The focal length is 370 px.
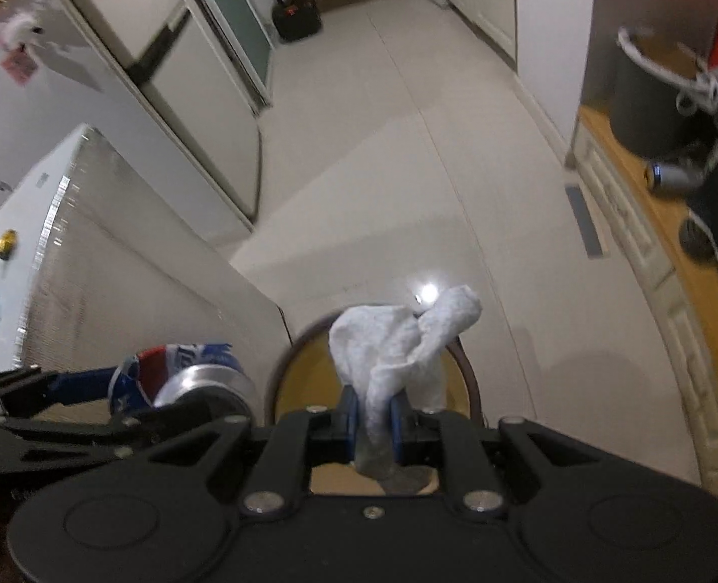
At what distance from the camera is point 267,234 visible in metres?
1.225

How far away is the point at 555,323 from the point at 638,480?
0.917 meters

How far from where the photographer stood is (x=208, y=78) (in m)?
1.042

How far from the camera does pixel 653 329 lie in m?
0.752

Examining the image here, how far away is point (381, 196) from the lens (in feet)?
3.806

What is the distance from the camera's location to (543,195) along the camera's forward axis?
1.003m

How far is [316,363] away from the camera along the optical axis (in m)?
0.481

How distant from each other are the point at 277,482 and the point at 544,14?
120.5 cm

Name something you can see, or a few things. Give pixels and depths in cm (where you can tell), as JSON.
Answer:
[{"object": "can", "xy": [188, 376]}, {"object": "crumpled white tissue", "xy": [399, 351], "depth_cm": 13.4}, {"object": "grey bucket", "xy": [655, 99], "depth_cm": 52.5}, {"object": "white appliance", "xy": [67, 255], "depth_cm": 36.1}, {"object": "wooden table", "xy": [670, 235], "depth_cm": 59.8}]

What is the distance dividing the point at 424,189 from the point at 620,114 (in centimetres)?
63.4

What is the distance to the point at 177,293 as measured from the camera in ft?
1.921

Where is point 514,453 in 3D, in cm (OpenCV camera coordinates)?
(3.4, 3.6, 7.2)

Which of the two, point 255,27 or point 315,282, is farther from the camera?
point 255,27

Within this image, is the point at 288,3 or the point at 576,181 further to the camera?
the point at 288,3

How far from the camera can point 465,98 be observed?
126.0 centimetres

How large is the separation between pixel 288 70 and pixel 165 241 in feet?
5.052

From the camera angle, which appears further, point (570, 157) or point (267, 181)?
point (267, 181)

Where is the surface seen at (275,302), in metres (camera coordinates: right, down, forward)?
(-0.251, 0.033, 1.104)
